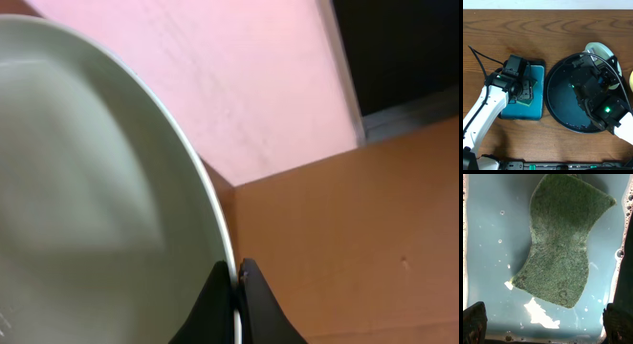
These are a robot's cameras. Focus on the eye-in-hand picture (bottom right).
Operator: What's the lateral misalignment of the rectangular tray @ [494, 221] relative to the jaws?
Options: 52 mm to the left | 52 mm to the right
Robot: 52 mm to the left
Operator: Forward gap along the gripper's axis between gripper tips and the rectangular tray @ [494, 221]?
Options: 59 mm | 94 mm
Robot: 94 mm
